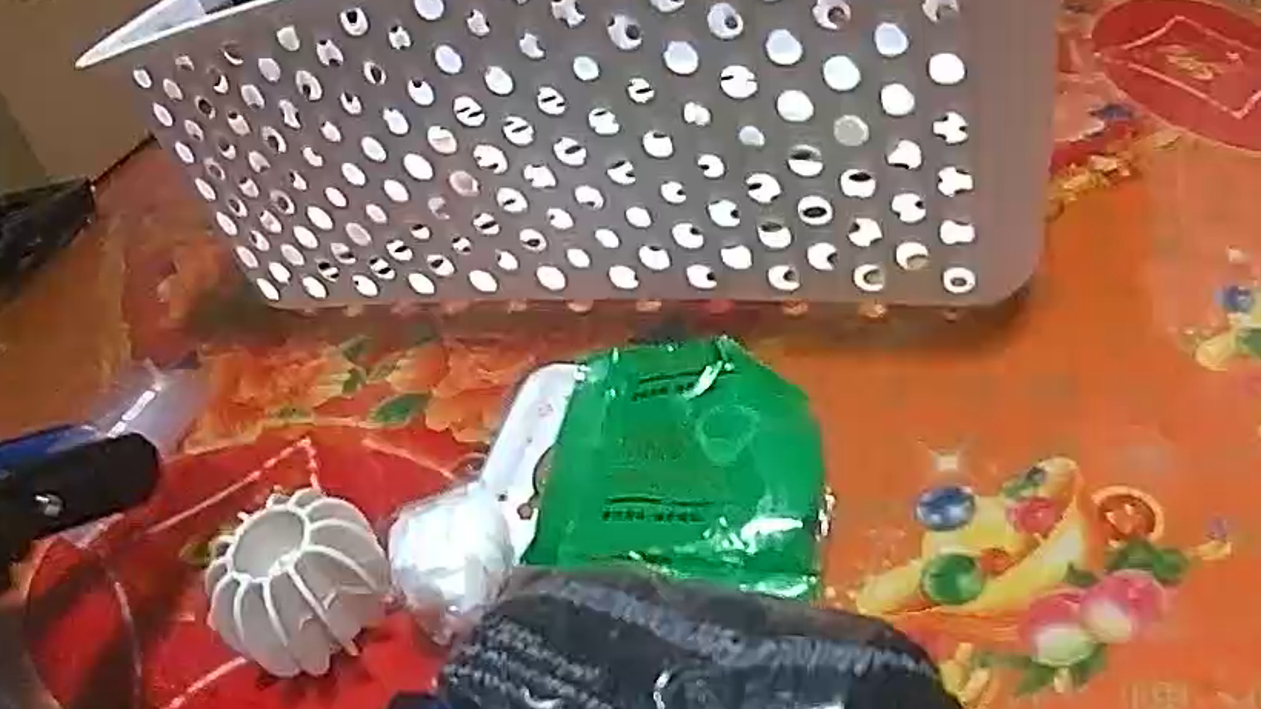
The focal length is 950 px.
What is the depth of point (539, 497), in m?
0.223
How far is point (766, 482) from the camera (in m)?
0.203
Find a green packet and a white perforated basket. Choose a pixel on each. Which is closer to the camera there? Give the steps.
Green packet: at (688, 454), depth ~ 21.3 cm
White perforated basket: at (731, 51), depth ~ 19.2 cm
Comparison: 19.2 < 21.3
Closer: white perforated basket
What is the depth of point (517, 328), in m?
0.292
